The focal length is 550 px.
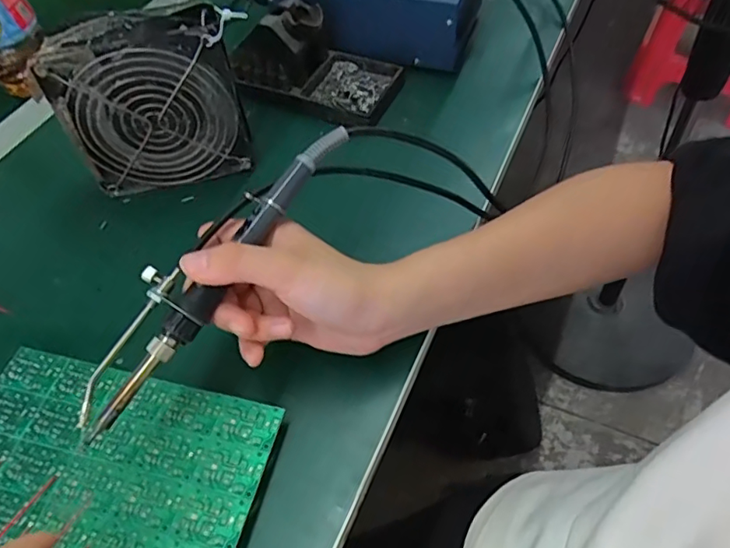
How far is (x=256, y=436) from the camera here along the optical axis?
0.996 feet

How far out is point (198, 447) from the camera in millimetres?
301

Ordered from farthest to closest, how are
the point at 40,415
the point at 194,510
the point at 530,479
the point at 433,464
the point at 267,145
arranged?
the point at 433,464 > the point at 267,145 > the point at 530,479 > the point at 40,415 > the point at 194,510

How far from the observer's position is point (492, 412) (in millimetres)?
1022

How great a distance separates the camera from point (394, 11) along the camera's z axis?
47.7 centimetres

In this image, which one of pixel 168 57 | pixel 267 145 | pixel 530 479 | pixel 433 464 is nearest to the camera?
pixel 168 57

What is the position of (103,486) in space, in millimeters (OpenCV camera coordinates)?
(-138, 112, 292)

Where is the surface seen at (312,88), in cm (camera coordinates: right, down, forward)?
(-4.7, -16.5, 49.3)

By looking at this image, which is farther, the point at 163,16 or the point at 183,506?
the point at 163,16

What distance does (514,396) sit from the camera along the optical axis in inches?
40.43

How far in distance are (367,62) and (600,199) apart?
0.258 metres

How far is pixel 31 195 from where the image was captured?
430 mm

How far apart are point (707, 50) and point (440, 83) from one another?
399 millimetres

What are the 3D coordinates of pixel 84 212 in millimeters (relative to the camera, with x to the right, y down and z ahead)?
(-215, -47, 425)

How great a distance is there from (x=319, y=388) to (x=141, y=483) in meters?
0.108

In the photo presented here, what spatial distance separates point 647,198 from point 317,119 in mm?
266

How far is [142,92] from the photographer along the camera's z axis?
1.226ft

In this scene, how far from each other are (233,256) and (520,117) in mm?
369

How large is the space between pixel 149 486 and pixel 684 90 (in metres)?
0.828

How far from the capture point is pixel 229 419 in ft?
1.017

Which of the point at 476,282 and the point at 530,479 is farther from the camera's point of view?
the point at 530,479

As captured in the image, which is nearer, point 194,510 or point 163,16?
point 194,510

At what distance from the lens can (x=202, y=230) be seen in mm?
319
